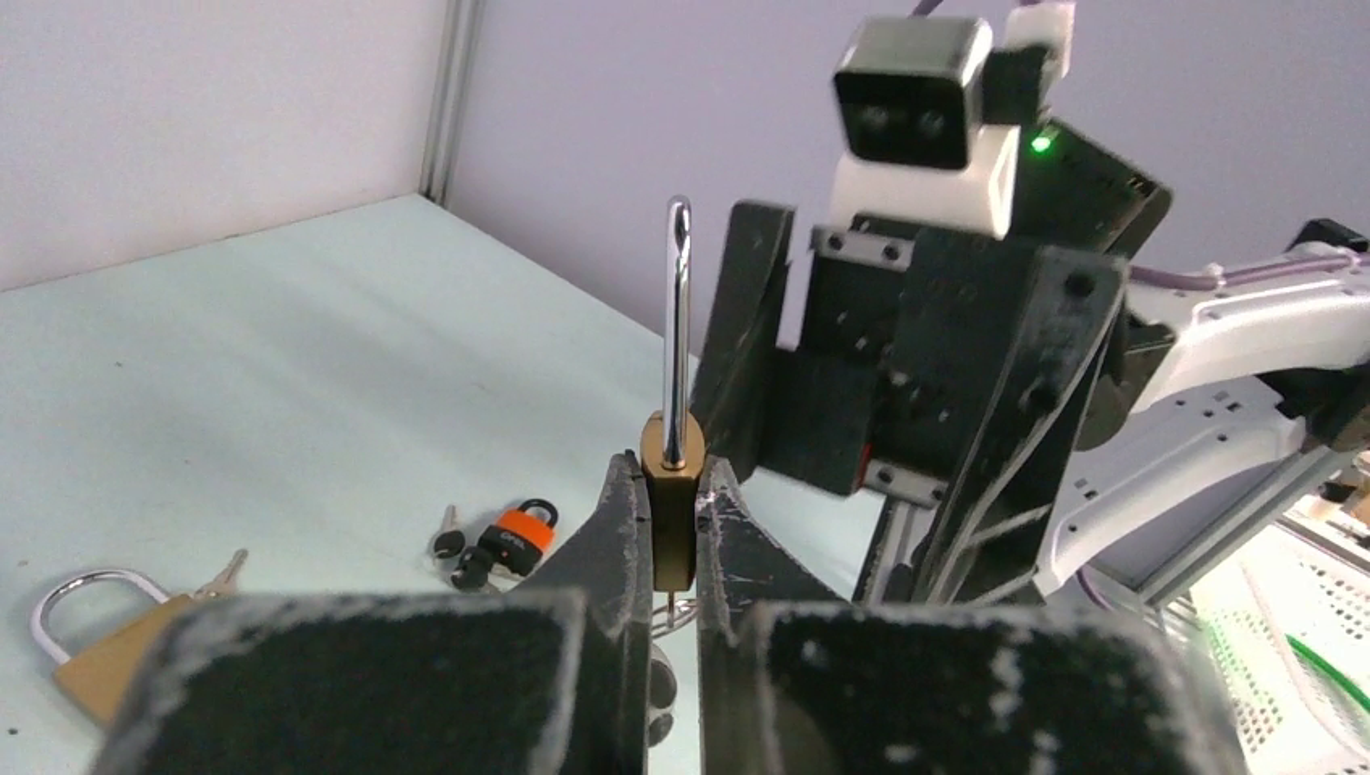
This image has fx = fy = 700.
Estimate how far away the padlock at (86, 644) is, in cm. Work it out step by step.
Physical size ~ 7.2 cm
Endpoints: (58, 685), (137, 572)
Size in the image = sqrt((137 - 58)**2 + (685 - 572)**2) = 138 px
Depth = focal length * physical size / size in the image = 700 * 7.2 / 138 = 36.5 cm
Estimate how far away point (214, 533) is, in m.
0.45
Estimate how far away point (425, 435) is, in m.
0.59
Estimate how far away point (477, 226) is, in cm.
96.2
